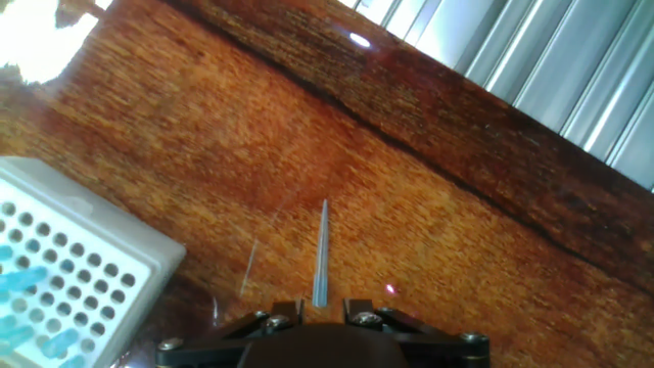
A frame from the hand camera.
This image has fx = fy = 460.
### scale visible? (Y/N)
N

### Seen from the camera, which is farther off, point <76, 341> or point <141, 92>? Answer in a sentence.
Point <141, 92> is farther.

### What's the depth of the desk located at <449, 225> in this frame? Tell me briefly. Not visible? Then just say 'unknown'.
Around 12.4 inches.

